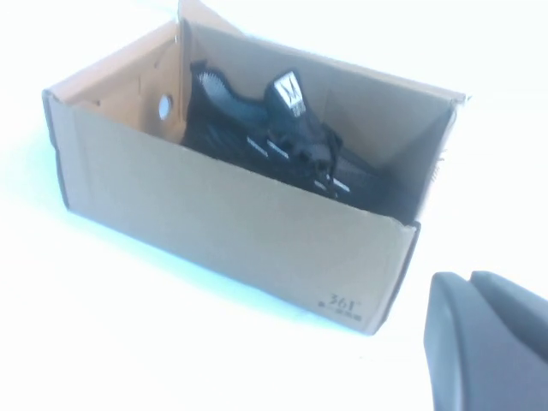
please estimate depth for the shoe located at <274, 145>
That's 19.9 inches.
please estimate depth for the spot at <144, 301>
That's 16.7 inches.
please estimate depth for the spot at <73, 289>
That's 16.8 inches.
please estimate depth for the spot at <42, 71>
That's 27.8 inches.
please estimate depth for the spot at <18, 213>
That's 19.4 inches.
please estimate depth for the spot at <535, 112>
That's 28.2 inches.
